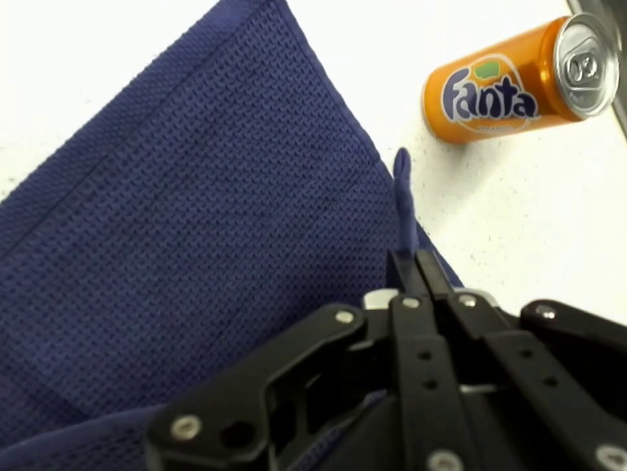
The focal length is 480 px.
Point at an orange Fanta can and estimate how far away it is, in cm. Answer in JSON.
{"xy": [484, 92], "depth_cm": 27.9}
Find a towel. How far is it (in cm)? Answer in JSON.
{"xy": [177, 197], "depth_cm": 24.9}
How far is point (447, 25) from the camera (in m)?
0.340
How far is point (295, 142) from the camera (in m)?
0.282
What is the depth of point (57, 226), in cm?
22.3
